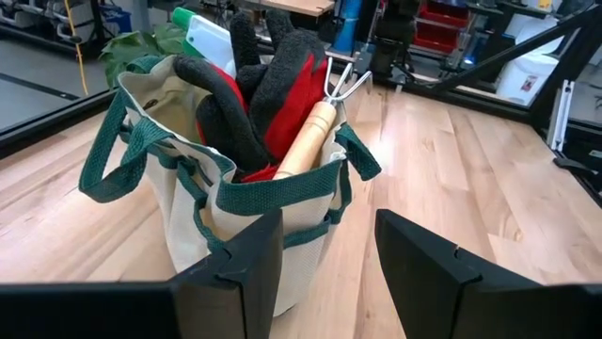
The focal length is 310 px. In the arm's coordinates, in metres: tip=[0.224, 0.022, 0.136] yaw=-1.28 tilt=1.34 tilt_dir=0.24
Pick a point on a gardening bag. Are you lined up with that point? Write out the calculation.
Gardening bag: pixel (191, 185)
Going straight down, the gripper lands: below the image
Error right in the image ≈ -0.070 m
Error up in the image ≈ 0.064 m
Image right, in the arm's axes = (cos(yaw), sin(yaw)) = (cos(-1.28), sin(-1.28)) = (0.287, -0.958)
Image up, in the arm's axes = (-sin(yaw), cos(yaw)) = (0.958, 0.287)
Move = error right * image right + error up * image up = -0.070 * (0.287, -0.958) + 0.064 * (0.958, 0.287) = (0.041, 0.085) m
Goal = tip + move = (0.224, 0.022) + (0.041, 0.085) = (0.265, 0.107) m
Length of the move = sqrt(0.041^2 + 0.085^2) = 0.094 m
Lined up (within 0.02 m)? 0.094 >= 0.02, so no
